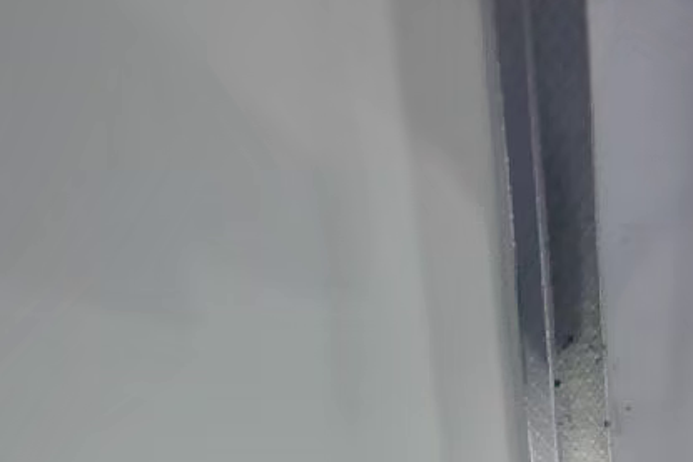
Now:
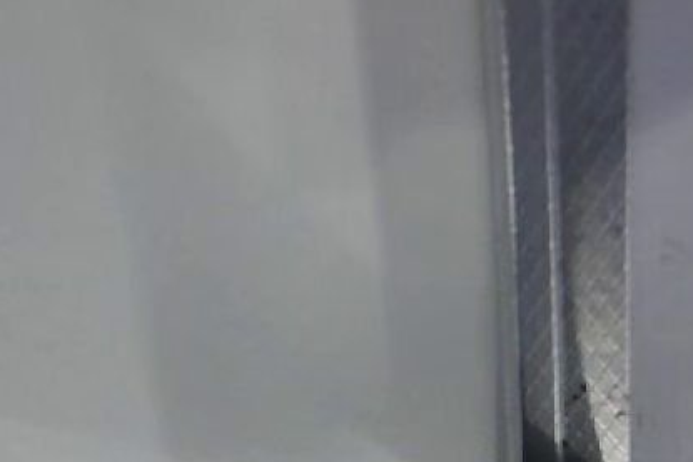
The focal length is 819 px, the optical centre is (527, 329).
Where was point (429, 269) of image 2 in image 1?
[455, 258]
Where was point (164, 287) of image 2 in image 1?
[264, 274]
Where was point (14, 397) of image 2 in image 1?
[155, 357]
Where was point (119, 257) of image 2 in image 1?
[233, 252]
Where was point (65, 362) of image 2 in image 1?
[192, 330]
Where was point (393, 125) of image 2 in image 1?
[427, 153]
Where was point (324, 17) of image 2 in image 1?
[379, 79]
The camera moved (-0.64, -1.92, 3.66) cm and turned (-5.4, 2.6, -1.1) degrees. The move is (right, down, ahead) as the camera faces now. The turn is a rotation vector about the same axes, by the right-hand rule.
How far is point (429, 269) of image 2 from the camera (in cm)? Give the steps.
Same point in image 1: (455, 258)
Lens distortion: small
Corrected for the turn = (455, 258) rotated by (5.4, -2.6, 1.1) degrees = (418, 177)
Shift in y = 177 − 269 = -92 px
Pixels from centre = 177 − 329 = -152 px
Depth = (focal length × move down − pixels from centre × move ahead) / shift = (819 × (-1.92) − (-152) × 3.66) / (-92) = (-1572.48 − (-556.32)) / (-92) = -1016.16 / (-92) = 11.0 cm
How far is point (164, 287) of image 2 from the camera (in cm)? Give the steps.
Same point in image 1: (264, 274)
Lens distortion: small
Corrected for the turn = (264, 274) rotated by (5.4, -2.6, 1.1) degrees = (221, 189)
Shift in y = 189 − 287 = -98 px
Pixels from centre = 189 − 329 = -140 px
Depth = (focal length × move down − pixels from centre × move ahead) / shift = (819 × (-1.92) − (-140) × 3.66) / (-98) = (-1572.48 − (-512.4)) / (-98) = -1060.08 / (-98) = 10.8 cm
